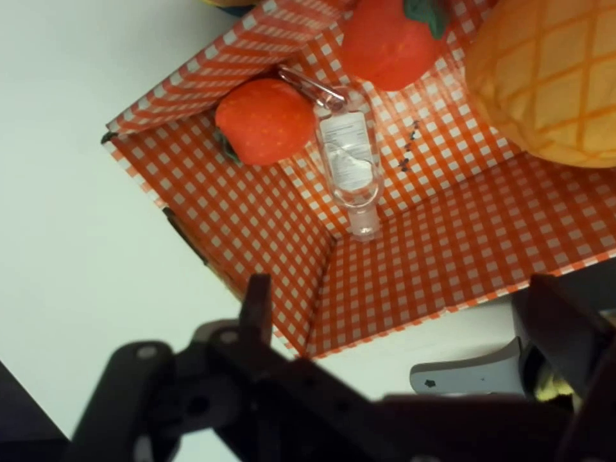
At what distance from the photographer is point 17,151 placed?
0.373 m

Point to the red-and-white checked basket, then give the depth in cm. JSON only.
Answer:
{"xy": [378, 289], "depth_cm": 29.9}

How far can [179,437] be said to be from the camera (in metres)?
0.114

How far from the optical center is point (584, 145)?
193 mm

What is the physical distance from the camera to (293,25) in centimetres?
22.6

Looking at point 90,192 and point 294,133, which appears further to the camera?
point 90,192

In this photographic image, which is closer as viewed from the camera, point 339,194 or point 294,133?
point 294,133

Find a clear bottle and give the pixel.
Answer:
[349, 154]

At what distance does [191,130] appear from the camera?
0.283 metres

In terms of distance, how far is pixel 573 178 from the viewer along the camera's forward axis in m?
0.262

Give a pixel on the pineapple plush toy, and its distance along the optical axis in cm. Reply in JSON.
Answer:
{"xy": [588, 79], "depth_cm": 18.5}

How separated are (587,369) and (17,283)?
48.7 centimetres

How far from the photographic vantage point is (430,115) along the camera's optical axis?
297 millimetres

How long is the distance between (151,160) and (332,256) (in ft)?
0.494

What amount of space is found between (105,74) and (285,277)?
190 millimetres

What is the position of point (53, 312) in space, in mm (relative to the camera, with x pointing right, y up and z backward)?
(-256, -82, -472)

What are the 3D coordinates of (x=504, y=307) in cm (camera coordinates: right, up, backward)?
(15.5, -6.0, -37.3)

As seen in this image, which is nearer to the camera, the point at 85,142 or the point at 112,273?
the point at 85,142

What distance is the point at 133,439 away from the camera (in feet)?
0.272

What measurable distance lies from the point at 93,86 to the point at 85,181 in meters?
0.081
